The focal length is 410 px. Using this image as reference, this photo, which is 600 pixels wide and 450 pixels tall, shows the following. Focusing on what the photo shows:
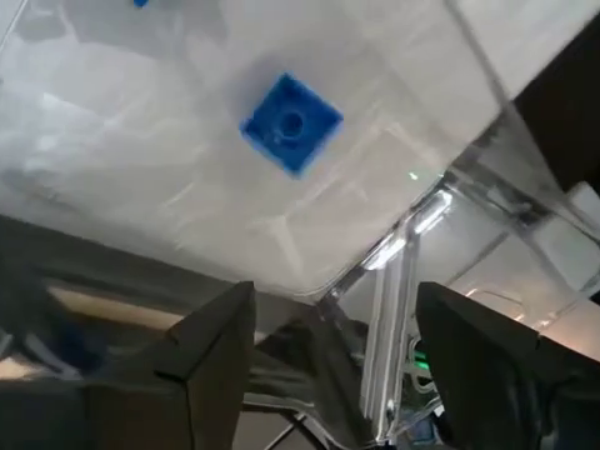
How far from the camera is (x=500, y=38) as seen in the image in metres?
0.229

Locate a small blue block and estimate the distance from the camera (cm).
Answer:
(290, 121), 18.8 cm

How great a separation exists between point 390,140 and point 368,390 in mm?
155

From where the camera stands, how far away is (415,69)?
0.727 feet

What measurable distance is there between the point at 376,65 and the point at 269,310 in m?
0.183

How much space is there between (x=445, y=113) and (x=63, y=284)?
239 millimetres

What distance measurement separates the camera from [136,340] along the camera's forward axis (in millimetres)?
245

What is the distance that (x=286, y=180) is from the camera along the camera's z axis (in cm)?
23.9

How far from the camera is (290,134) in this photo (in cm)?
18.9

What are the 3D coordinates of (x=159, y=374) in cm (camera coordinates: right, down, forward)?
(-2.1, 2.2, 5.9)

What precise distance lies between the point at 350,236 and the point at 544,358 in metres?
0.227

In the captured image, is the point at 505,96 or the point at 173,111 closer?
the point at 173,111

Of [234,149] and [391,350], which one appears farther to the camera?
[391,350]

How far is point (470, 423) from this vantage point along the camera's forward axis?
78mm

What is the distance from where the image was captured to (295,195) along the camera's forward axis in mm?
249

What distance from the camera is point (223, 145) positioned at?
20.9 cm

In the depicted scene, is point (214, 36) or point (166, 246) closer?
point (214, 36)

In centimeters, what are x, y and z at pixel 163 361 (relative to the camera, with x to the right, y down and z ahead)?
(-2.2, 2.2, 6.3)
